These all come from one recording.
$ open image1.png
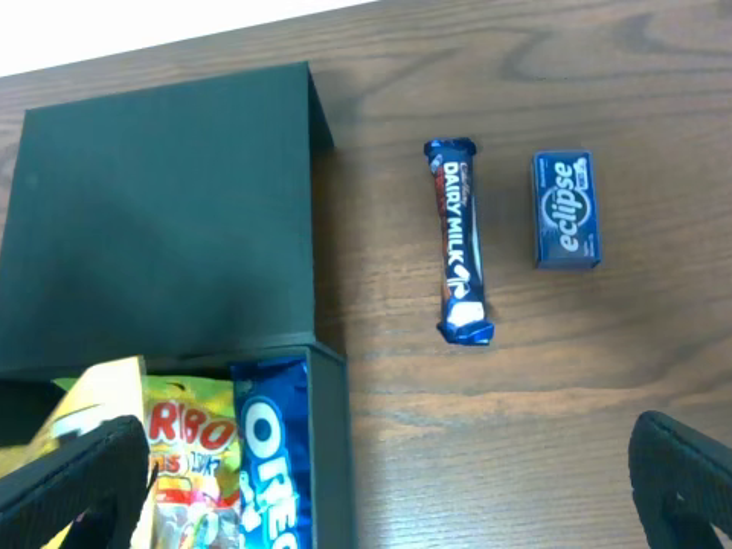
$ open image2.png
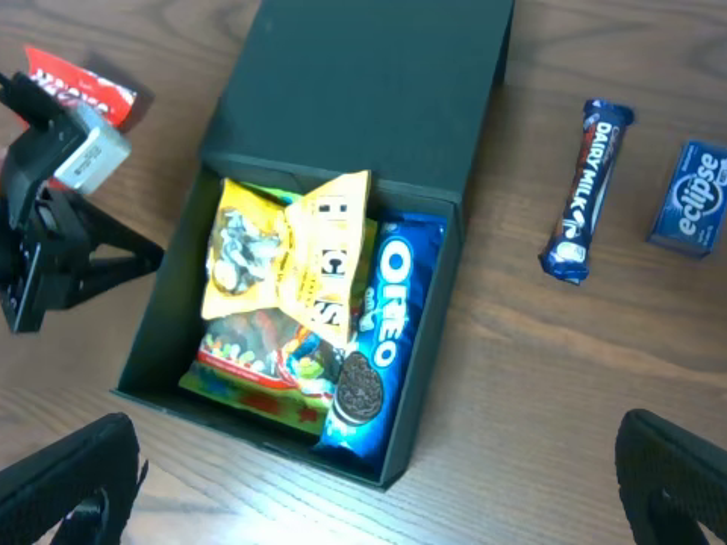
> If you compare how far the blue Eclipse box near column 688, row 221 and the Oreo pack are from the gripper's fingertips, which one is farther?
the blue Eclipse box
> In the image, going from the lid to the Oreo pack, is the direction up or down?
down
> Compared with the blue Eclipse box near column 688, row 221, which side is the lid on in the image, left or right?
left
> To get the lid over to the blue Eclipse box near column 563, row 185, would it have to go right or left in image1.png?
right
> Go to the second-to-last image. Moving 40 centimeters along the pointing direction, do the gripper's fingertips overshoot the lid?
yes
